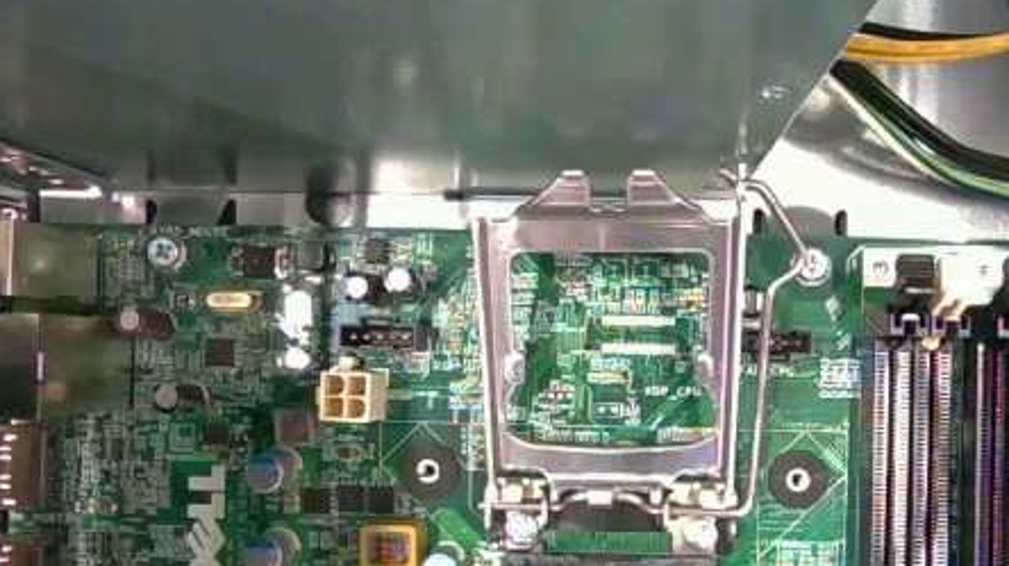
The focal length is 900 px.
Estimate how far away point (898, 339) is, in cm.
17.5
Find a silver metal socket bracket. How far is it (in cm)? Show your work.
Location: (535, 476)
Edges: (607, 201), (620, 499)
Apparent size = sqrt((620 - 607)**2 + (499 - 201)**2) = 298 px
True size ~ 5.9 cm
Depth = focal length * true size / apparent size = 900 * 5.9 / 298 = 17.8 cm
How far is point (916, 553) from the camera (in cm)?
17.6
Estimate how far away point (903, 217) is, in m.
0.191
